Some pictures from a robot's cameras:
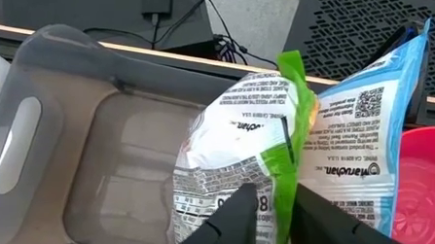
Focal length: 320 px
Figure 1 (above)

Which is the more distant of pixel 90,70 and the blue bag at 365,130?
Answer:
pixel 90,70
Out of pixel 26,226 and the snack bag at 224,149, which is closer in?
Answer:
snack bag at 224,149
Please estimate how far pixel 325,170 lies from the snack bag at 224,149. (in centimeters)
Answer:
4.3
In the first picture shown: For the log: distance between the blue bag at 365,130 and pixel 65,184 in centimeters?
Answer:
20.9
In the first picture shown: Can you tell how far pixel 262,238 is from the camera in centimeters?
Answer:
10.2
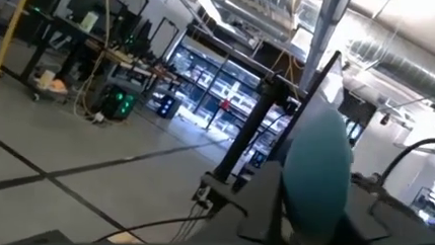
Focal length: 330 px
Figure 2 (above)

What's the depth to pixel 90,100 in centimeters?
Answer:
443.0
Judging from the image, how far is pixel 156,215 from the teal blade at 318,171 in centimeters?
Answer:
304.1
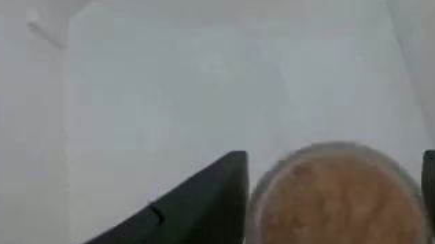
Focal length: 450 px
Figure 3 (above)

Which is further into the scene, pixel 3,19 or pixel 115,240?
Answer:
pixel 3,19
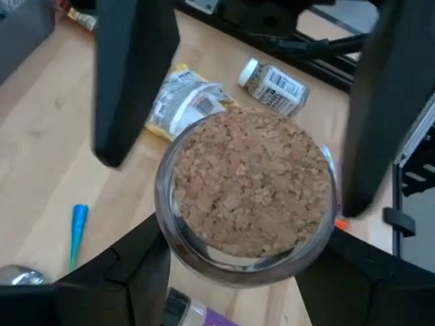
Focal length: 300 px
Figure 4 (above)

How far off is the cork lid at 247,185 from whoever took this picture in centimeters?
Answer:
5.7
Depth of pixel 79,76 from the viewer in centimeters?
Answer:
40.0
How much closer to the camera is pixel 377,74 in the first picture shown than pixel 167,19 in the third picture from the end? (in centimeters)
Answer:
531.2
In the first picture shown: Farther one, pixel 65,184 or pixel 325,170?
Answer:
pixel 65,184
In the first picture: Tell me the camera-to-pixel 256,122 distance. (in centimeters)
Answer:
12.0
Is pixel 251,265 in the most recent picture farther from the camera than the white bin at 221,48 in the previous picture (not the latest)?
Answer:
no
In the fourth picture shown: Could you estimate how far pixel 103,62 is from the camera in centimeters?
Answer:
7.4
